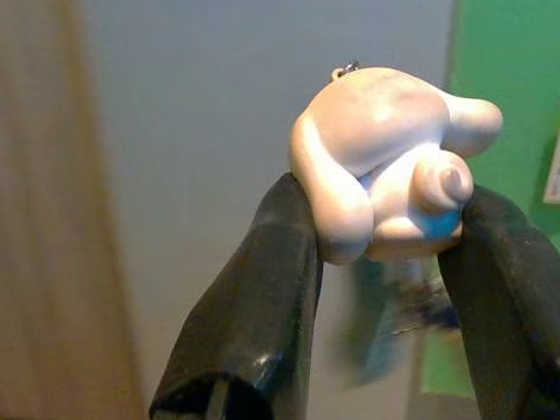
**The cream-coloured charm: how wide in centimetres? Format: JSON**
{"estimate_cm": 3.4}

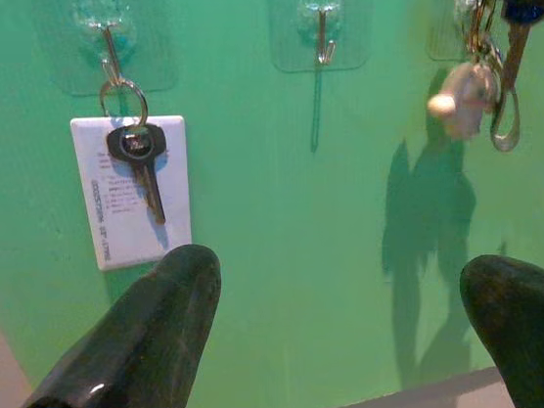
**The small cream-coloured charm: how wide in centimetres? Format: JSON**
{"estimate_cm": 3.9}

